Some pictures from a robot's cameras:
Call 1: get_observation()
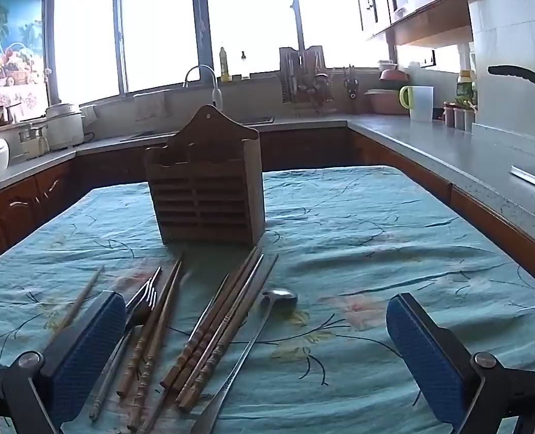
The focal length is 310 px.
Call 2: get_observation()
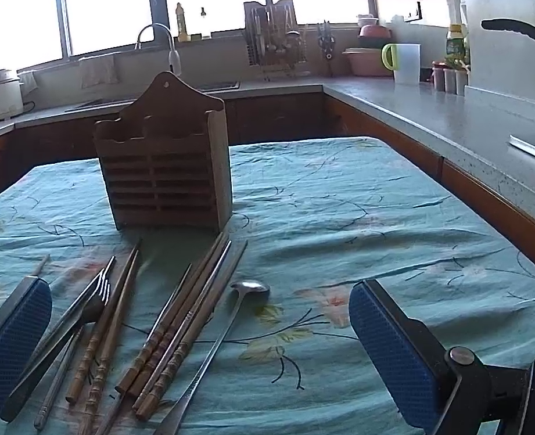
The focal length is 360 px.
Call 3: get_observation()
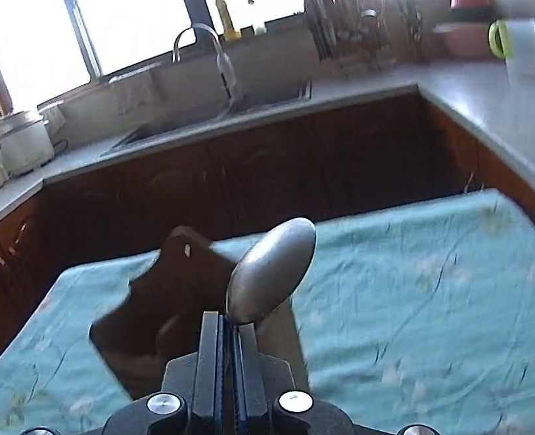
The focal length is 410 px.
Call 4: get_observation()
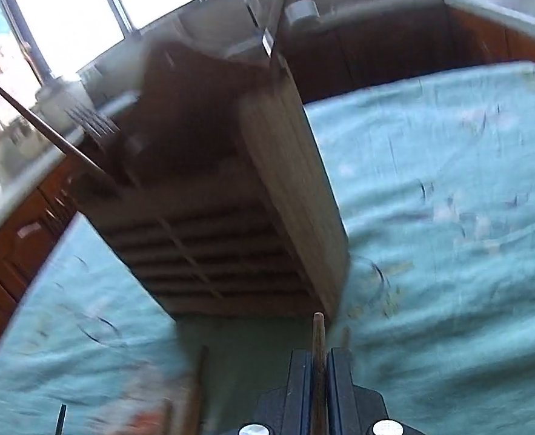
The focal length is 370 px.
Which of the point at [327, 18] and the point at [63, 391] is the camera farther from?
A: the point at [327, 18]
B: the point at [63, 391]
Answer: A: the point at [327, 18]
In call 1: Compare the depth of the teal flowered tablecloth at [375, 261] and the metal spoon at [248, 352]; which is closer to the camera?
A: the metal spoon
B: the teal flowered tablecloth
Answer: A: the metal spoon
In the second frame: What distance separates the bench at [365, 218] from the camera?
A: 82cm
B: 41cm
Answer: B: 41cm
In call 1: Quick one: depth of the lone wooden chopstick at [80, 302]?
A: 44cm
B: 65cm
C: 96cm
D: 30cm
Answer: D: 30cm
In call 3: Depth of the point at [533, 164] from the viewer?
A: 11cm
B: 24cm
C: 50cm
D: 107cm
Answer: C: 50cm
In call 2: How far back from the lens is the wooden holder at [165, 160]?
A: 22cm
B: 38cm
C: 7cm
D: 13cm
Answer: B: 38cm
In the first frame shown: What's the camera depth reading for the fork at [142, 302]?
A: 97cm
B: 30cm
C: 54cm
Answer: B: 30cm
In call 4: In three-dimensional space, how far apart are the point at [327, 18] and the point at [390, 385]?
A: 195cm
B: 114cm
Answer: B: 114cm
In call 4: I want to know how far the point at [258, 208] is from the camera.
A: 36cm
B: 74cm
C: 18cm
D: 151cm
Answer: C: 18cm
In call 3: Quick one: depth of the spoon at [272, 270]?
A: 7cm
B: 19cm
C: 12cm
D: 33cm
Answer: C: 12cm
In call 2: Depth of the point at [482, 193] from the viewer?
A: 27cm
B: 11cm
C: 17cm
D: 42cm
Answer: D: 42cm
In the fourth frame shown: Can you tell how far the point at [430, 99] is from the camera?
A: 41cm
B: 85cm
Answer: A: 41cm
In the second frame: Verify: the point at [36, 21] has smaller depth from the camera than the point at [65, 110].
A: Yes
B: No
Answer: B: No
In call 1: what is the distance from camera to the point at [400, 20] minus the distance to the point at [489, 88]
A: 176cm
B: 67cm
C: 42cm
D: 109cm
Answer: C: 42cm
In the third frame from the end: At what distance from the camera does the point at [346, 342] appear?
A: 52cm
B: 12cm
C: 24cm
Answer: C: 24cm
